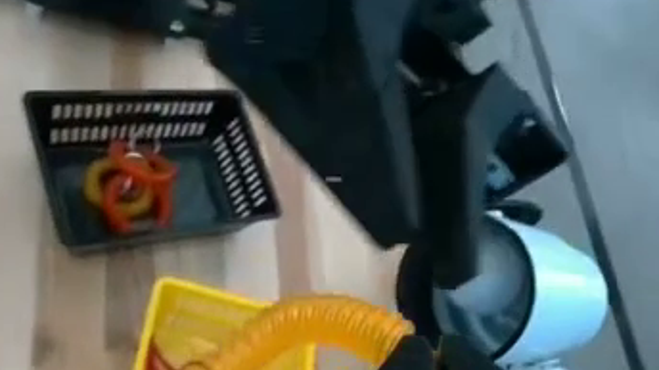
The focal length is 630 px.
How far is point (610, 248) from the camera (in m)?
2.361
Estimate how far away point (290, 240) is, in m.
0.531
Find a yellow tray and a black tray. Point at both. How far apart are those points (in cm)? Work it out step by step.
Yellow tray: pixel (184, 298), depth ~ 41.3 cm
Black tray: pixel (66, 104), depth ~ 42.4 cm
Gap across the image ~ 15.7 cm
Depth gap = 42.4 - 41.3 = 1.1 cm
Total distance = sqrt(gap across the image**2 + depth gap**2) = sqrt(15.7**2 + 1.1**2) = 15.7 cm
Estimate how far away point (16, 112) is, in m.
0.452
